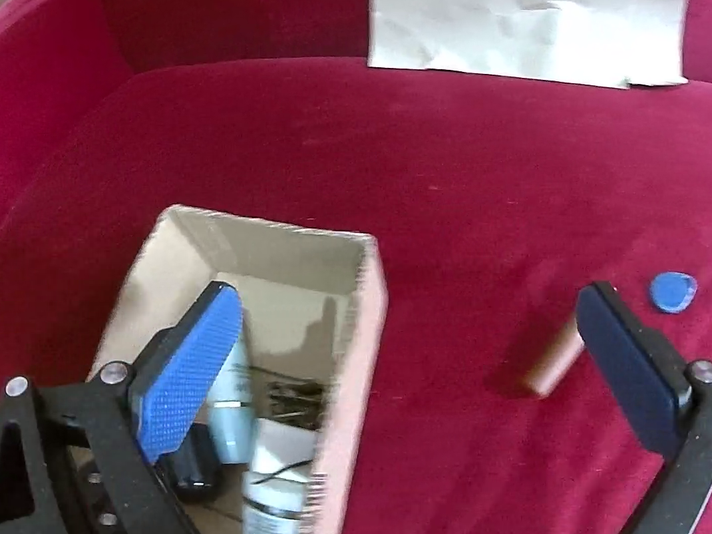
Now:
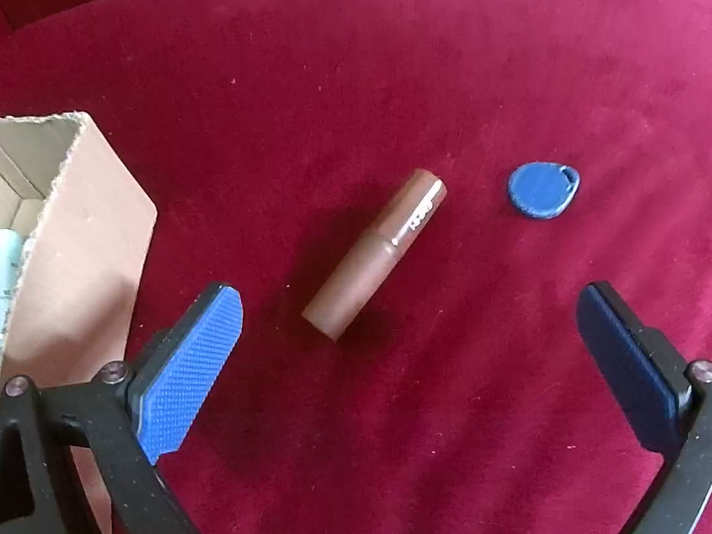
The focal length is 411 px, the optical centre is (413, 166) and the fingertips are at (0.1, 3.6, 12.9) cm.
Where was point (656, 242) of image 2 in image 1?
out of view
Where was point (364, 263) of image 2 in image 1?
[566, 347]
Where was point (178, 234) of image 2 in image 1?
[408, 314]
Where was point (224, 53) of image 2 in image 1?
[415, 153]
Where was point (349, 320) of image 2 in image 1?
[554, 386]
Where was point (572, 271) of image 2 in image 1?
[688, 350]
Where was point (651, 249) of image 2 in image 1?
out of view
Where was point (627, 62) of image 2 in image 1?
out of view
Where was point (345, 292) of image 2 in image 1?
[552, 367]
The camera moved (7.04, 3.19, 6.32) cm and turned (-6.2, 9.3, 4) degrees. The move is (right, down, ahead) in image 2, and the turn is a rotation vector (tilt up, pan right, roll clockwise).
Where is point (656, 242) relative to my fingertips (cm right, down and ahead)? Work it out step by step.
Match in image 1: out of view, so can't triangulate
Depth ≈ 15.8 cm
Right of the camera ≈ 10.9 cm
Down from the camera ≈ 3.4 cm
From the fingertips = (right, down, depth) − fingertips = (10.9, 3.4, 15.8) − (0.1, 3.6, 12.9) = (10.8, -0.2, 2.9) cm
Between the fingers? no
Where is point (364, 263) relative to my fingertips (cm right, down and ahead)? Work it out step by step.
Match in image 1: (566, 347)
Lens distortion: too large to triangulate
Depth ≈ 14.3 cm
Right of the camera = (x − centre x) × depth / focal length = (364 − 413) × 14.3 / 411 = -1.7 cm
Down from the camera = (y − centre y) × depth / focal length = (263 − 166) × 14.3 / 411 = 3.4 cm
From the fingertips = (right, down, depth) − fingertips = (-1.7, 3.4, 14.3) − (0.1, 3.6, 12.9) = (-1.8, -0.2, 1.4) cm
Between the fingers? maybe
